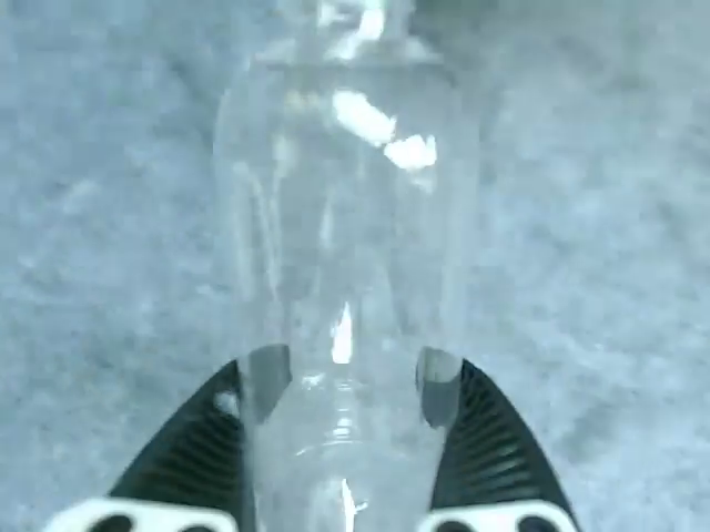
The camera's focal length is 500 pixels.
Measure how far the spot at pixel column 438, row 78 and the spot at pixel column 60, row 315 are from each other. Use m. 0.133 meters
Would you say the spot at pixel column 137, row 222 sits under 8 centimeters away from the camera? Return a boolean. false
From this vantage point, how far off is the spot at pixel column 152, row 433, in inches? 6.6 inches
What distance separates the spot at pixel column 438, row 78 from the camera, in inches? 5.1 inches
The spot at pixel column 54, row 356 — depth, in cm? 16.0 centimeters
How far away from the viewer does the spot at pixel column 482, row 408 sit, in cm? 9.8 centimeters
